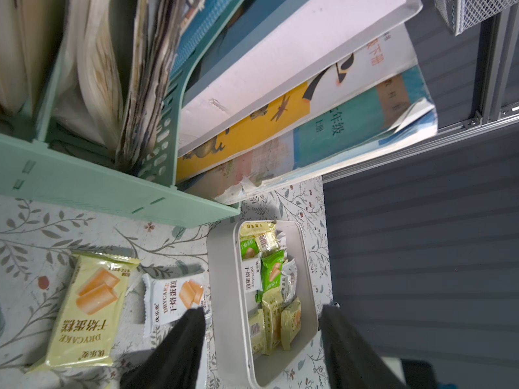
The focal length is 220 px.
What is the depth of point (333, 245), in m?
0.726
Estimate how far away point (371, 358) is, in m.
0.065
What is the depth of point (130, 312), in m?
0.211
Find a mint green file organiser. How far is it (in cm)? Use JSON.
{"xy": [92, 188], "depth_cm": 16.0}
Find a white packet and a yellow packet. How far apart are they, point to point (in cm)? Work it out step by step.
White packet: at (175, 295), depth: about 23.3 cm
Yellow packet: at (88, 318), depth: about 17.4 cm
Offset in the image plane: about 4.7 cm
Depth offset = 23.3 - 17.4 = 5.9 cm
Straight-line distance = sqrt(offset in the image plane^2 + depth offset^2) = sqrt(4.7^2 + 5.9^2) = 7.5 cm
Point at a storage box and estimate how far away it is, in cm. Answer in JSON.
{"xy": [242, 370], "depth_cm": 24.7}
